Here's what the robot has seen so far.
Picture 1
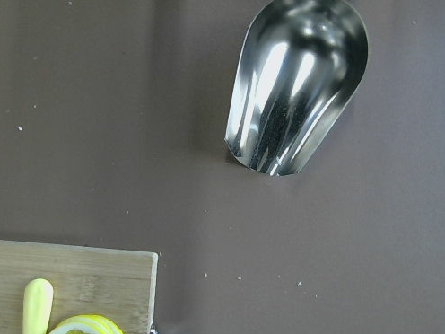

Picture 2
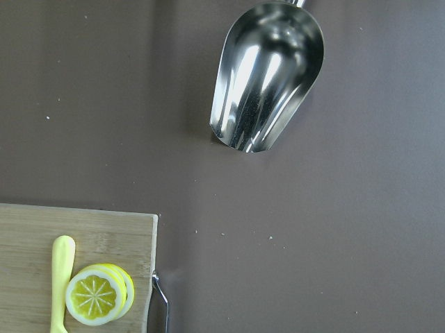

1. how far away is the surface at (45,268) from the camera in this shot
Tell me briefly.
337 millimeters from the camera.
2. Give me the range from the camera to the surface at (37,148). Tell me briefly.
355 millimeters or so.
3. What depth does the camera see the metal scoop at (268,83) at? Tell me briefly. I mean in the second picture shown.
Its depth is about 327 millimeters.
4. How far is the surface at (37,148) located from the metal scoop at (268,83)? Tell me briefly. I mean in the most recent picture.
Looks like 261 millimeters.
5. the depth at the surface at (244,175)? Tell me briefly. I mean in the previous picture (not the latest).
Approximately 359 millimeters.
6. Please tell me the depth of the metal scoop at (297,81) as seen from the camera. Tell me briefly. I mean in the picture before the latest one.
About 338 millimeters from the camera.
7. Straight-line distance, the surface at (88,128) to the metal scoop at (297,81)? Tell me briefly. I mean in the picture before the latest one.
About 185 millimeters.
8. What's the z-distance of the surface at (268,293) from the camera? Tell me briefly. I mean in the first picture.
It's roughly 353 millimeters from the lens.
